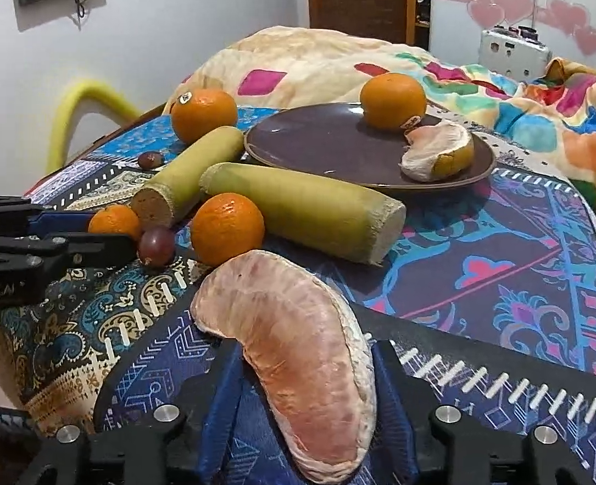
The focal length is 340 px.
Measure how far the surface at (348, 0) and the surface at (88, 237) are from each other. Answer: 2.863 m
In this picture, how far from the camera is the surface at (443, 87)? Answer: 0.604 m
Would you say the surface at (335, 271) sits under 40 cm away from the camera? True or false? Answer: true
